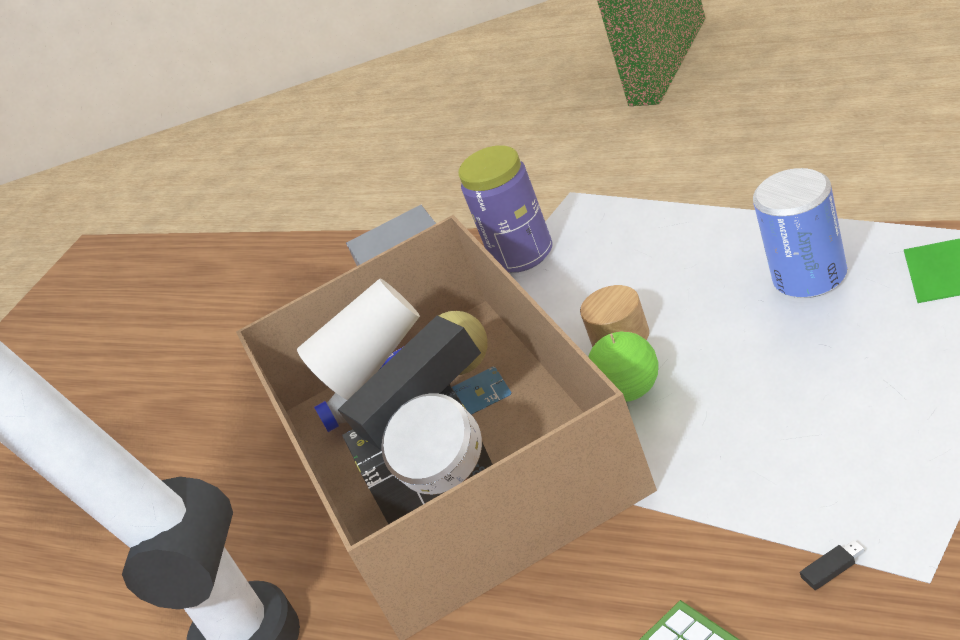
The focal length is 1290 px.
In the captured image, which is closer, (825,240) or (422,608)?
(422,608)

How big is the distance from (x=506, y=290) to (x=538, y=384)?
0.100 m

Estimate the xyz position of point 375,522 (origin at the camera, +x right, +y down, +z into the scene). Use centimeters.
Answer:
(-9.9, 19.2, 122.6)

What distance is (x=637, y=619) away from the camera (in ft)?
3.429

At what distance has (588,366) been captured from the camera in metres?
1.122

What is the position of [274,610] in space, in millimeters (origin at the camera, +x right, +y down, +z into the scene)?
(-181, 255, 1136)

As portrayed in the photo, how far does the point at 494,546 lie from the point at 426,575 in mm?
63

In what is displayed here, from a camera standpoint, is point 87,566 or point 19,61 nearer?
point 87,566

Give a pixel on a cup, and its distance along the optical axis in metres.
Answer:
[359,339], 1.254 metres

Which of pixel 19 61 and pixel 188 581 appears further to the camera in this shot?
pixel 19 61

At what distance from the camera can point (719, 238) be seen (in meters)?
1.396

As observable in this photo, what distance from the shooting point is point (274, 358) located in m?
1.369

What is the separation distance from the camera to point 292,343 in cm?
136.9

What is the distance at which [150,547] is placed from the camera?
1028mm

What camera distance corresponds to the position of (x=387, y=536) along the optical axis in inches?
41.15

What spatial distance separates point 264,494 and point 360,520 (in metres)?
0.134

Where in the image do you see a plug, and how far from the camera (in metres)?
(831,564), 1.013 metres

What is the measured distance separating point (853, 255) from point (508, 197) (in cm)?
36.7

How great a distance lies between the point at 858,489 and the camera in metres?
1.072
